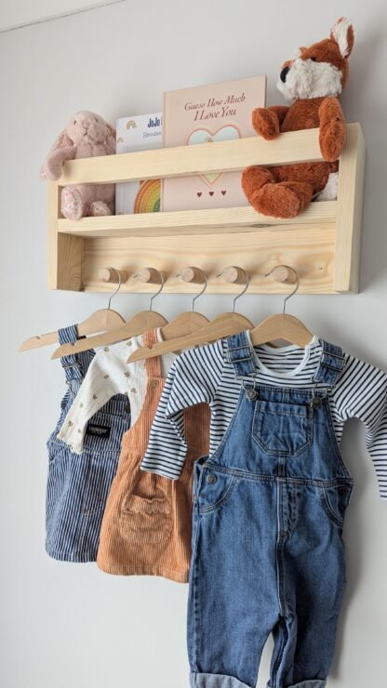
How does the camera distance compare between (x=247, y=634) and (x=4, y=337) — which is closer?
(x=247, y=634)

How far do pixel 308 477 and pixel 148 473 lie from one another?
0.30 metres

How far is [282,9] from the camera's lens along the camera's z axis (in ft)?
3.75

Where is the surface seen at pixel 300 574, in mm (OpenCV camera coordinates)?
(181, 390, 1021)

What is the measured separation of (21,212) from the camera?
1436 millimetres

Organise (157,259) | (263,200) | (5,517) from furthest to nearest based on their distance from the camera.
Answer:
(5,517) > (157,259) > (263,200)

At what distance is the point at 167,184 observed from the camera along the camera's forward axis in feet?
3.60

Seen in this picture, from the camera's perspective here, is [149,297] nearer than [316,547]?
No

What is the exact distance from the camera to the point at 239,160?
994 millimetres

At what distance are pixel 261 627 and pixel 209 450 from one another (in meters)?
0.30

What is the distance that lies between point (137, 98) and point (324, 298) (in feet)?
1.97

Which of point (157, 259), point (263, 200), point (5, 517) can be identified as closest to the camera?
point (263, 200)

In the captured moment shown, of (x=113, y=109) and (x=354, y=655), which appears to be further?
(x=113, y=109)

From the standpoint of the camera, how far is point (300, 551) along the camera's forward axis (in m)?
1.01

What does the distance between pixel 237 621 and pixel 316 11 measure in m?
1.10

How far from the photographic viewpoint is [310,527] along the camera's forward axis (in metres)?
1.01

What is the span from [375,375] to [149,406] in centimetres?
41

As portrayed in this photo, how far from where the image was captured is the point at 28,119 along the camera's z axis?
4.68 ft

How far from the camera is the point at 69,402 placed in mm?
1264

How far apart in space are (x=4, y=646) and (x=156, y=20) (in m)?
1.49

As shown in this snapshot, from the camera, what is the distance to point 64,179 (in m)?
1.16

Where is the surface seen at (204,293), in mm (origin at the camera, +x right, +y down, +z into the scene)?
(21, -102, 1209)

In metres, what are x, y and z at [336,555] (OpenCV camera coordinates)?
(0.24, 0.36, 1.02)
